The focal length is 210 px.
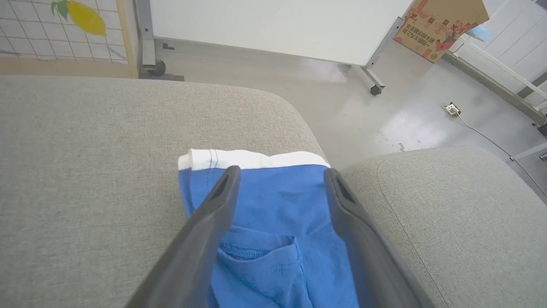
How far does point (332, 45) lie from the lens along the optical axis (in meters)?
1.018

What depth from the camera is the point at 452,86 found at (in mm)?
1805

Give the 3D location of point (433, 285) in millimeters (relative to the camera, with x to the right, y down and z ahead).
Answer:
(210, 173, 267)

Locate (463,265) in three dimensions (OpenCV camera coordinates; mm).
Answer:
(273, 161, 291)

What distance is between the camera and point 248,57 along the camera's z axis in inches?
41.04

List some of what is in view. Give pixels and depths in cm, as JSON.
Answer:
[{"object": "power socket", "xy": [451, 109], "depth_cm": 146.2}, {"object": "cardboard box", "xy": [440, 21], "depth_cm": 173.0}, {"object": "white partition board", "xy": [273, 26], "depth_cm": 86.6}, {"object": "bare glossy floor", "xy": [385, 123], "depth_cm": 110.3}]

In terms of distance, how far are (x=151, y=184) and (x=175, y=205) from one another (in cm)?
3.0

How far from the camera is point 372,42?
1.064m

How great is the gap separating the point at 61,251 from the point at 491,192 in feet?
2.130

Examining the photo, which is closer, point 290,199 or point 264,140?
point 290,199

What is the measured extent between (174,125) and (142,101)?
55mm

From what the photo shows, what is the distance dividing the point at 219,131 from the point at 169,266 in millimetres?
219

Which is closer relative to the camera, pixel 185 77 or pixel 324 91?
pixel 185 77

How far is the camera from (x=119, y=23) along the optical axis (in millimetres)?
578

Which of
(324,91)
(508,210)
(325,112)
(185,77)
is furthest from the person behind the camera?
(324,91)

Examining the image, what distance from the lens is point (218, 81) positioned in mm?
885

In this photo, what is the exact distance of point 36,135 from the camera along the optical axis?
0.187 metres

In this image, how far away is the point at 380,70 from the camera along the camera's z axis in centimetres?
148.7
